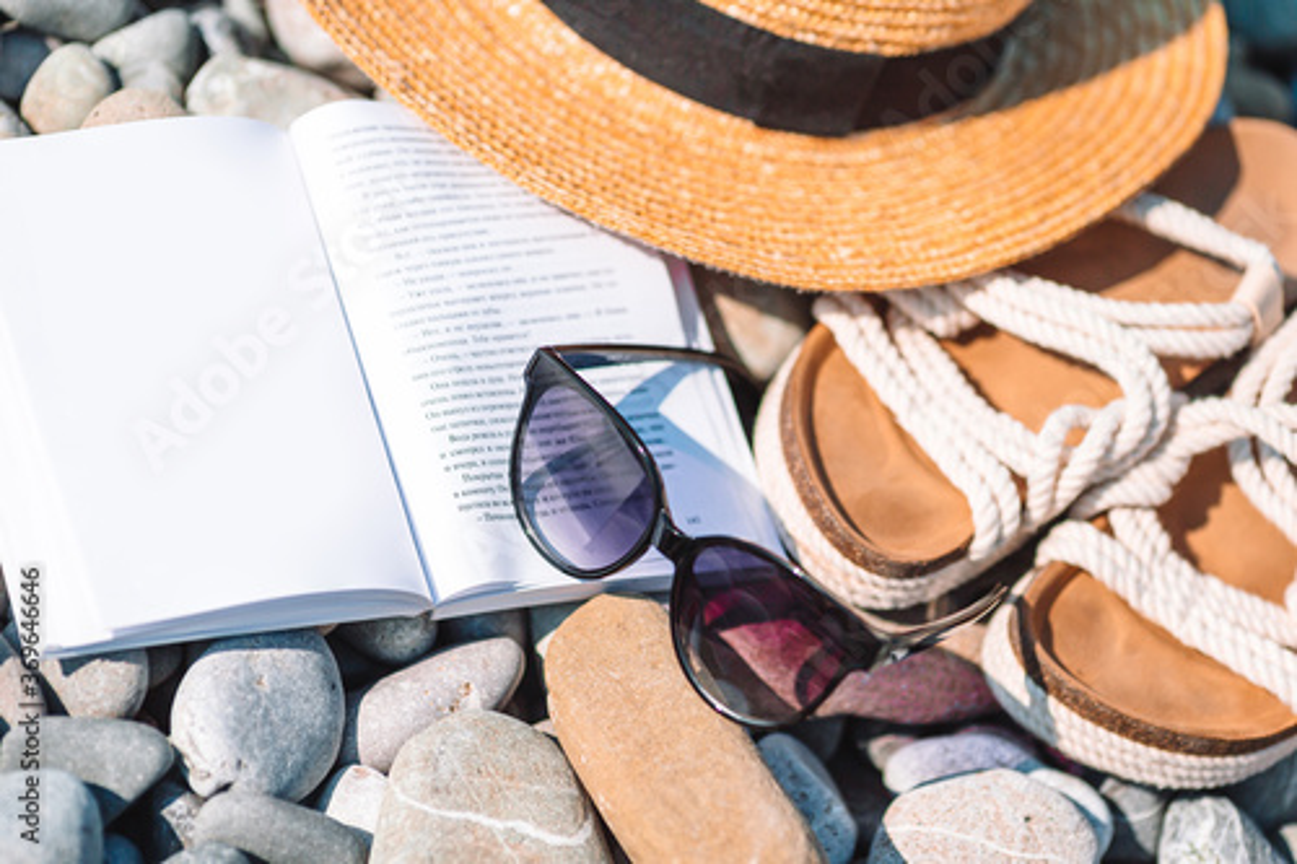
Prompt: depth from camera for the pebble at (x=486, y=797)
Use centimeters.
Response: ~54.4 centimeters

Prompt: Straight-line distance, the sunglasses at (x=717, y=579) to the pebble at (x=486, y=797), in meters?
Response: ~0.105 meters

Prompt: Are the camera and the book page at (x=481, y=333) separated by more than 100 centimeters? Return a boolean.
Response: False

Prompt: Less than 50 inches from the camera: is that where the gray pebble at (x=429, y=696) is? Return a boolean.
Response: True

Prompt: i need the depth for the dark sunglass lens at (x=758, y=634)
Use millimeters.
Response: ~595 millimeters

